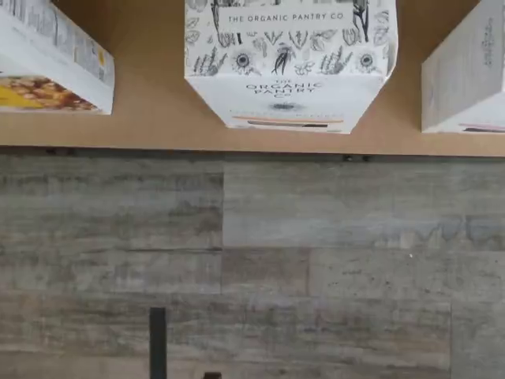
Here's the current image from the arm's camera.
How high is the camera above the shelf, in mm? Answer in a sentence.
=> The camera is at 459mm.
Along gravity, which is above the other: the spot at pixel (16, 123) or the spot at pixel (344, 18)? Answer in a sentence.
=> The spot at pixel (344, 18) is higher.
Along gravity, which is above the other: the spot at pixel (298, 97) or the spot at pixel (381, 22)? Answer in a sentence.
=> It's the spot at pixel (381, 22).
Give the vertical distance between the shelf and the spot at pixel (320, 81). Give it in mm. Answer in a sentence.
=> It's 171mm up.
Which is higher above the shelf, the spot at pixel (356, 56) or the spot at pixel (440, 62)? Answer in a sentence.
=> The spot at pixel (356, 56) is higher.
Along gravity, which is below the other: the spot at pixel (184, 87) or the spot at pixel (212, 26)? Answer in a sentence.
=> The spot at pixel (184, 87) is lower.
